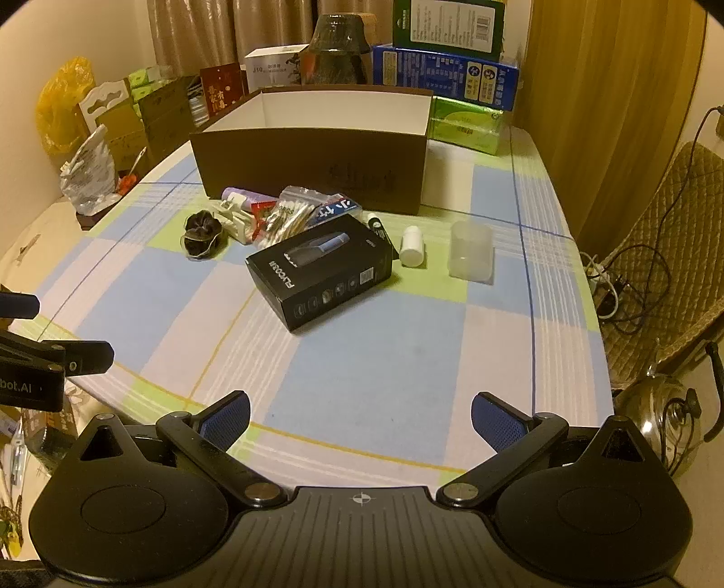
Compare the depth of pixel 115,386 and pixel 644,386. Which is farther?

pixel 644,386

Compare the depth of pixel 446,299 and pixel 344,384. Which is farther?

pixel 446,299

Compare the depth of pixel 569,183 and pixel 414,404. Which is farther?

pixel 569,183

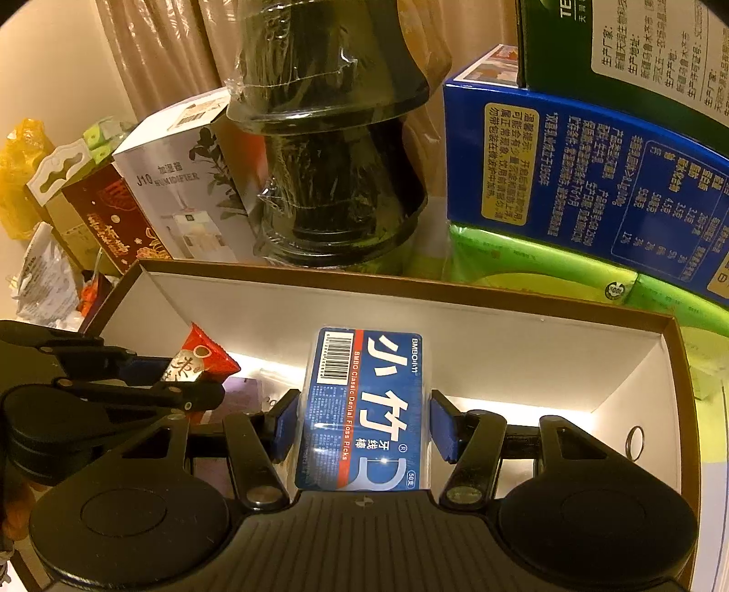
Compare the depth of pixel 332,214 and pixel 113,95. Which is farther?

pixel 113,95

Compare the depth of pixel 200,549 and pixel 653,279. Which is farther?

pixel 653,279

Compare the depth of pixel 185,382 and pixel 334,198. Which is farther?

pixel 334,198

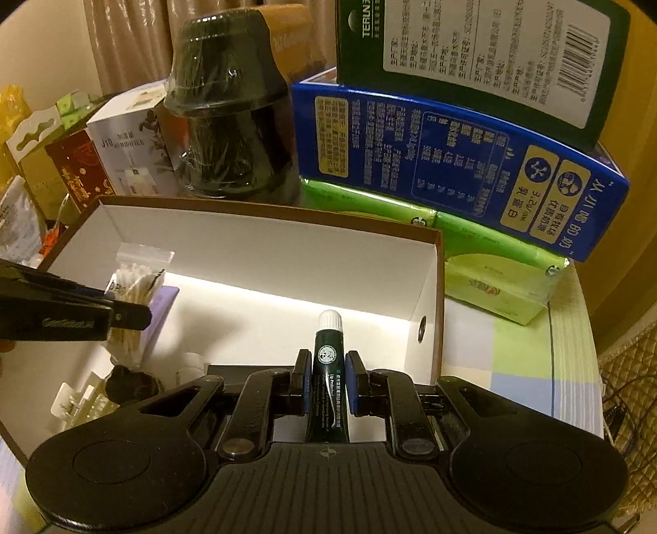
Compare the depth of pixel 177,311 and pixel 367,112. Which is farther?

pixel 177,311

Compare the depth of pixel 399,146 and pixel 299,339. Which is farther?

pixel 299,339

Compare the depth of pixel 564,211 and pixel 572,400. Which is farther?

pixel 572,400

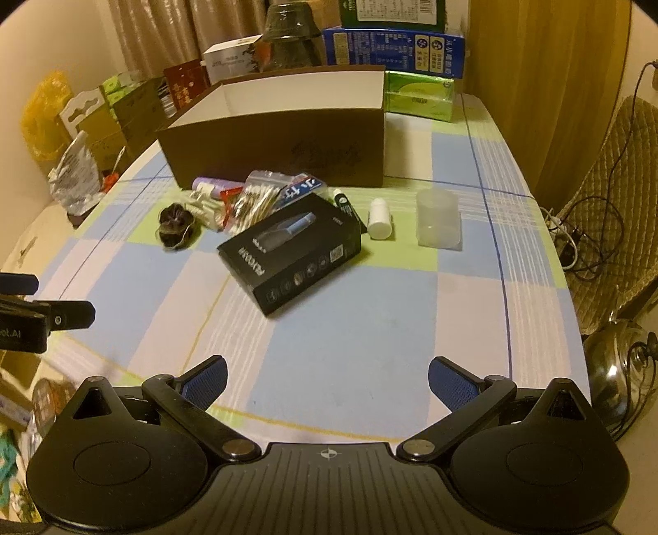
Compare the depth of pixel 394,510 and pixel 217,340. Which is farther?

pixel 217,340

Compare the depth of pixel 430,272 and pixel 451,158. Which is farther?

pixel 451,158

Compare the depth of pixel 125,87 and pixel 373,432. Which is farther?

pixel 125,87

